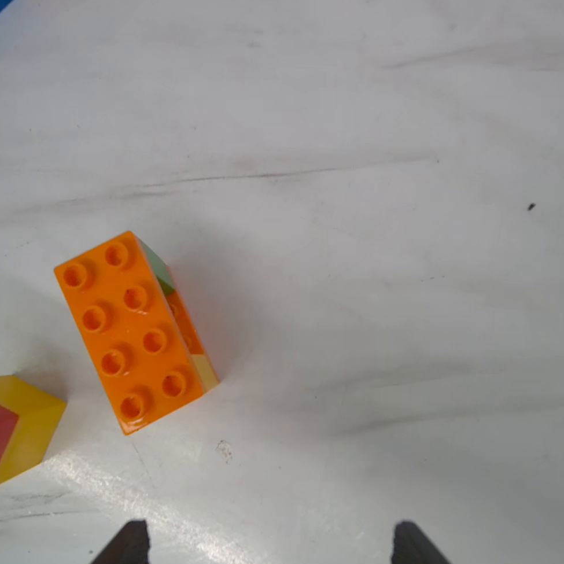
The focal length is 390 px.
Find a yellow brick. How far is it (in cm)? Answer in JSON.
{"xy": [36, 406], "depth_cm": 17.4}
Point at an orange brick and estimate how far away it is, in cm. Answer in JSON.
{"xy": [140, 339], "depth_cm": 13.8}
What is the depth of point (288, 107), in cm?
20.9
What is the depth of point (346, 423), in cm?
19.9
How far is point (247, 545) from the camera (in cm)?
19.4
